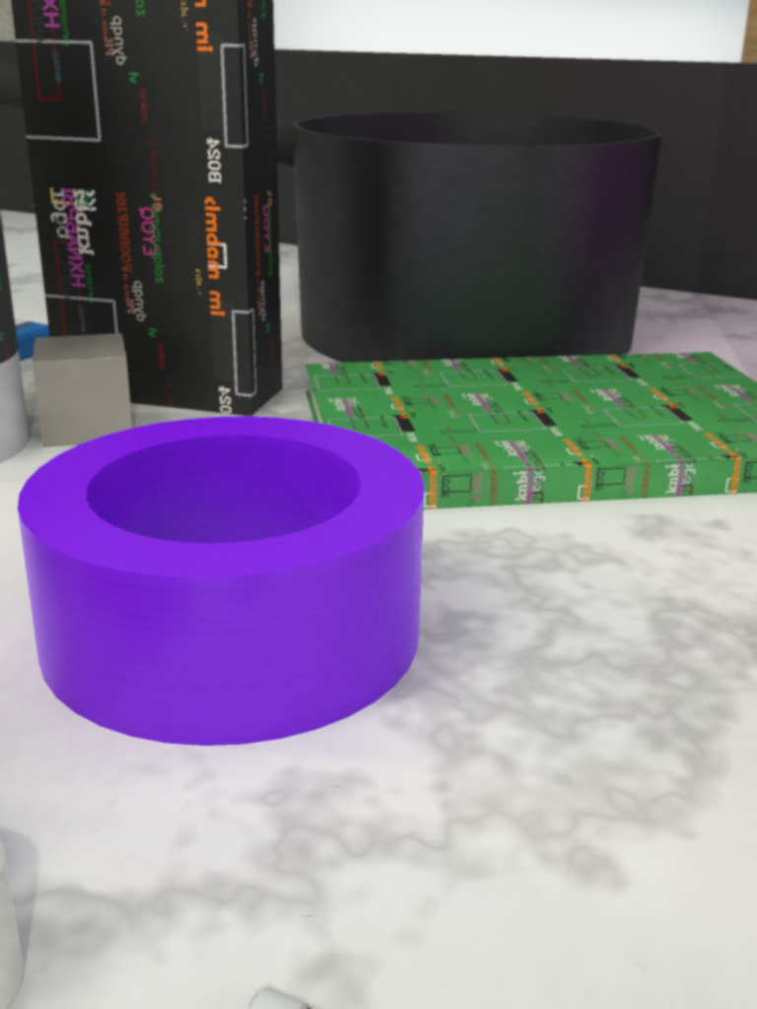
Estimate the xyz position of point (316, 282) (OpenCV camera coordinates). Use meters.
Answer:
(-0.033, -0.119, 0.570)

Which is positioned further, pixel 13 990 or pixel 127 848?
pixel 127 848

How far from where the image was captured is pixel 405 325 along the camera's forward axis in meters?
0.54

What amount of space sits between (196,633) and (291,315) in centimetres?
43.2

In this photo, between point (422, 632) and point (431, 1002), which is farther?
point (422, 632)

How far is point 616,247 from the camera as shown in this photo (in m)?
0.54

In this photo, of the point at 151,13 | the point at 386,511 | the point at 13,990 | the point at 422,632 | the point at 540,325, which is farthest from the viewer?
the point at 540,325

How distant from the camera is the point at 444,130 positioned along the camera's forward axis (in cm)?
67.6

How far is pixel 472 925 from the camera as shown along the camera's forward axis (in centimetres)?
21.6

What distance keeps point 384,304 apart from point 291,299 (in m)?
0.18

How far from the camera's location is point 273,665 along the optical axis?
10.31 inches

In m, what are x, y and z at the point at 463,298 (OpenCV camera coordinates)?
(0.042, -0.102, 0.525)

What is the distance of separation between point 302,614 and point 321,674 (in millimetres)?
19

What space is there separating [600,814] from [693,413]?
255mm

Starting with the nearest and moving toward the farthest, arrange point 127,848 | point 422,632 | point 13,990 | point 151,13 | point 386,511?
point 13,990 < point 127,848 < point 386,511 < point 422,632 < point 151,13

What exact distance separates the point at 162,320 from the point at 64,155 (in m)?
0.08

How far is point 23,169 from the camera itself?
974mm

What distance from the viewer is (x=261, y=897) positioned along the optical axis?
222 millimetres

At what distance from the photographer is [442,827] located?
0.24 m

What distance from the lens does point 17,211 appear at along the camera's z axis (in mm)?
996

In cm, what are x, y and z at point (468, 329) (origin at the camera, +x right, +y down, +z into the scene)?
(4.5, -8.7, 53.2)

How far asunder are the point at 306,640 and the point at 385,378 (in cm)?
25.4

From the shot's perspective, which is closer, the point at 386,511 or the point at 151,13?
the point at 386,511
